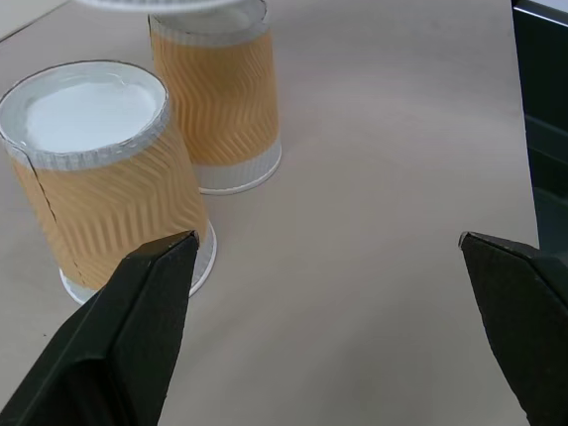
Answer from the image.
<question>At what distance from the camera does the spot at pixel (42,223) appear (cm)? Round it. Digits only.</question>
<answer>14</answer>
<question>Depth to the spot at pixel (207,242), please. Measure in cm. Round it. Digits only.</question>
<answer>18</answer>
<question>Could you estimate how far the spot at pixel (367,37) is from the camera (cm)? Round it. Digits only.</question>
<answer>35</answer>
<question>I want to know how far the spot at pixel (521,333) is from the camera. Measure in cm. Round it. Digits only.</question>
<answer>7</answer>
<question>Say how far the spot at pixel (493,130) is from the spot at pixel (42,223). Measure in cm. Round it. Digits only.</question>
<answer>28</answer>
